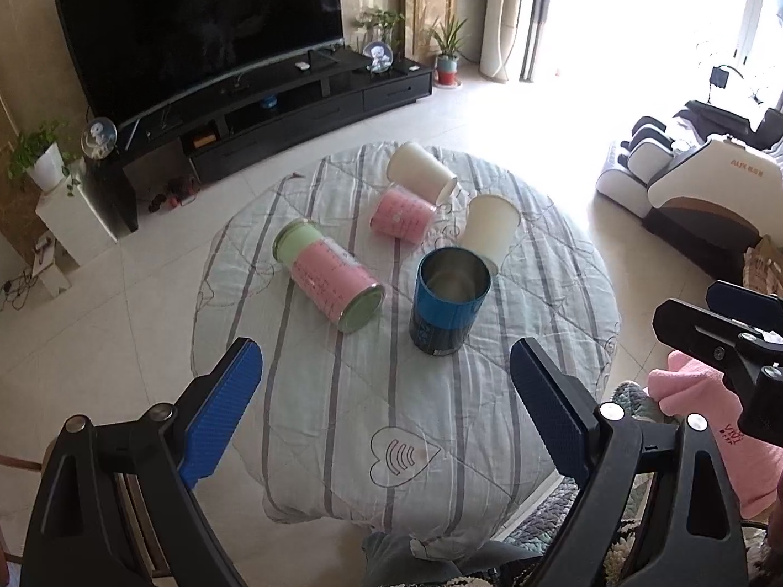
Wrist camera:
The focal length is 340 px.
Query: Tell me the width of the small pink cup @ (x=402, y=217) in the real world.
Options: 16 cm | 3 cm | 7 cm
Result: 7 cm
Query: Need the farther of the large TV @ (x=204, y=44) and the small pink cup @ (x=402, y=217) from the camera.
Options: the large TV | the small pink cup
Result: the large TV
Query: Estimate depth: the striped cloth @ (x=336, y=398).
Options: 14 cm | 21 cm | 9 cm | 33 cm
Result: 33 cm
